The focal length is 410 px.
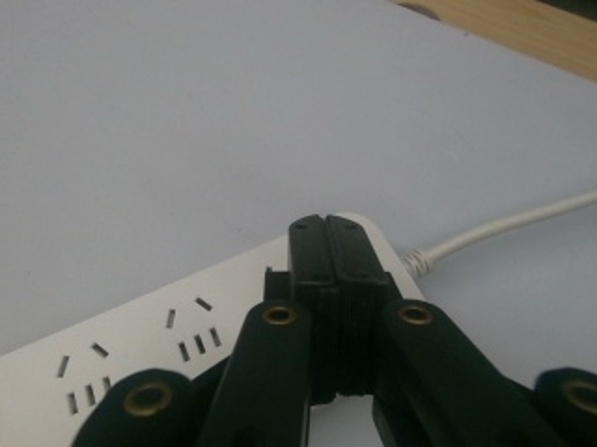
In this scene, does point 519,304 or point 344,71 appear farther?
point 344,71

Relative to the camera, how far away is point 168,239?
0.678ft

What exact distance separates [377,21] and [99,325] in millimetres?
268

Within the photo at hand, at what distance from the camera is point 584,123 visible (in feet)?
0.828

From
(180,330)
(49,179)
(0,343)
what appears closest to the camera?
(180,330)

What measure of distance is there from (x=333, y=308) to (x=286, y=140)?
0.173 meters

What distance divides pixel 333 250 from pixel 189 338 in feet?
0.283

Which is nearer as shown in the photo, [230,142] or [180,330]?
[180,330]

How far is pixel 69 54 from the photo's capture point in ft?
0.879

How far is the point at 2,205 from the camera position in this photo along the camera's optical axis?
211mm

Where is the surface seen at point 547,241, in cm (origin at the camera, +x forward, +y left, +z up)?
(21.5, -12.8, -0.9)

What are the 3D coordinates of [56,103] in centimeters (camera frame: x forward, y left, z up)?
(24.7, 15.3, 7.6)

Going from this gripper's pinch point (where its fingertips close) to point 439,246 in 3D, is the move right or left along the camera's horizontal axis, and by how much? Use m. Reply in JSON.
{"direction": "right", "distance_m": 0.061}

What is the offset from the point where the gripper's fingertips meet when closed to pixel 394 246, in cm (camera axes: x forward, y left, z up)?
(9.7, -4.5, -0.5)

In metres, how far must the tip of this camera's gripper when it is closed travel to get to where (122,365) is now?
0.090

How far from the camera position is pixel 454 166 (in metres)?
0.234

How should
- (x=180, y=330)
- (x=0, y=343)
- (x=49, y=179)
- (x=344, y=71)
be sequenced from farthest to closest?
(x=344, y=71) → (x=49, y=179) → (x=0, y=343) → (x=180, y=330)

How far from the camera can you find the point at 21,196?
0.214 m

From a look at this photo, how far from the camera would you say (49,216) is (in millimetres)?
210

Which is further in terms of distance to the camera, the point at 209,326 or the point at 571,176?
the point at 571,176

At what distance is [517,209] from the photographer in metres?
0.223

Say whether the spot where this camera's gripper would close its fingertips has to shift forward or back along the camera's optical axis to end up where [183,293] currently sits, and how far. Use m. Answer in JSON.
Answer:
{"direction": "forward", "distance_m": 0.049}

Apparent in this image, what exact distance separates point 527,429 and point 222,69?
0.859 ft

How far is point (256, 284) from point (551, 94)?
9.03 inches

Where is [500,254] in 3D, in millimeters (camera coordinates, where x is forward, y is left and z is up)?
(209, -102, -16)

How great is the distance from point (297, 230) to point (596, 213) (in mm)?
197

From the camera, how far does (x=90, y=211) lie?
212mm
